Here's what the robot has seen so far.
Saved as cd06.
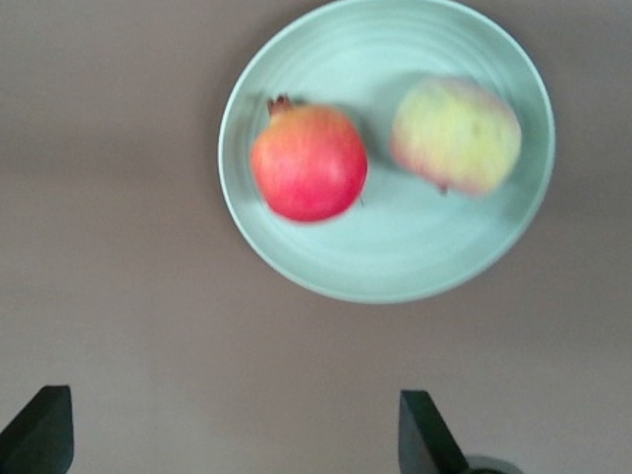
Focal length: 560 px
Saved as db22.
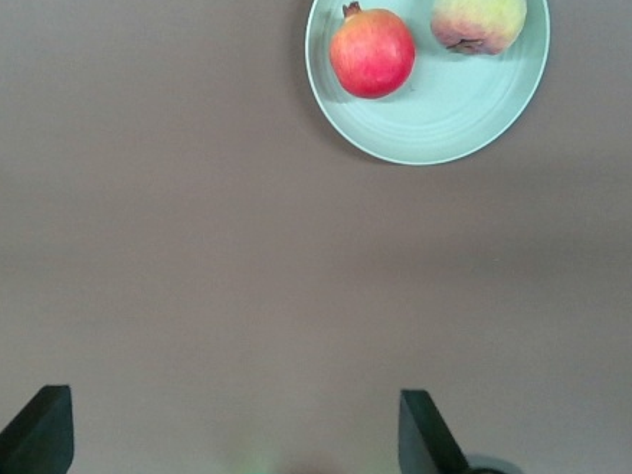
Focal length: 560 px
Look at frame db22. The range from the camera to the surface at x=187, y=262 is 60.9 cm.
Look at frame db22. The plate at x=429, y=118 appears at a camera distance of 55.9 cm.
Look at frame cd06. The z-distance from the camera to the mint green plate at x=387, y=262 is 44.0 cm.
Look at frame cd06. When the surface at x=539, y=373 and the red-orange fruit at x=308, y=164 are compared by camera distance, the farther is the surface at x=539, y=373.
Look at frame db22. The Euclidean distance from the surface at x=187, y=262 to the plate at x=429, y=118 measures 29.8 cm.
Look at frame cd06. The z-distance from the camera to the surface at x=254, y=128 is 38.8 cm.
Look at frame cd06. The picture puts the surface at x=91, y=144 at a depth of 40.3 cm.
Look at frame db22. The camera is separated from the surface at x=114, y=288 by 61.7 cm.
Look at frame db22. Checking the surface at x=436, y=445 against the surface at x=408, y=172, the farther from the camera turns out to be the surface at x=408, y=172.
